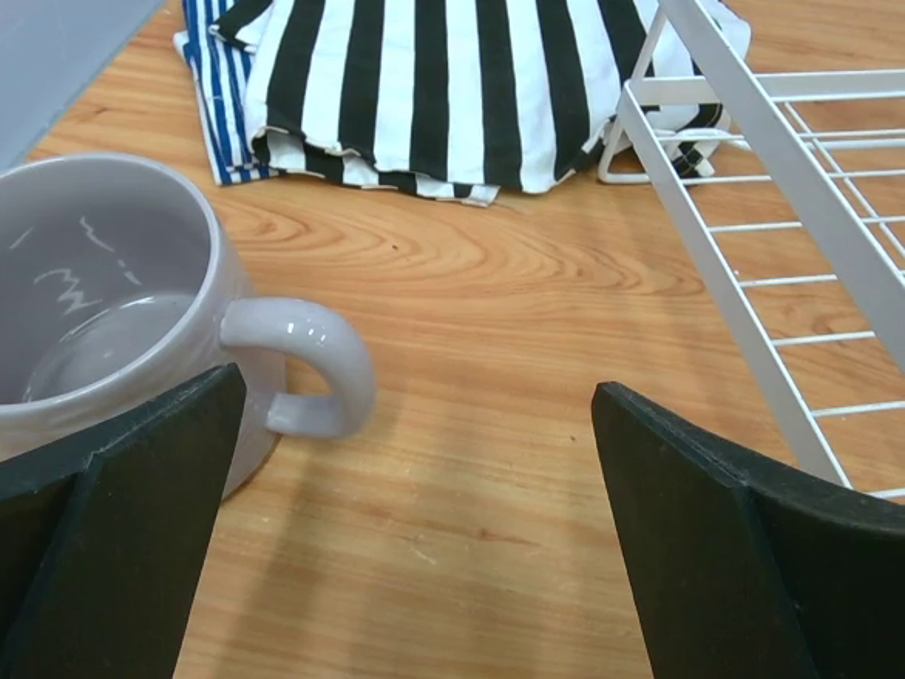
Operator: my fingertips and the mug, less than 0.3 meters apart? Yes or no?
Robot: Yes
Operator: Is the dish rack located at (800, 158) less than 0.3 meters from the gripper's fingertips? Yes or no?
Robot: Yes
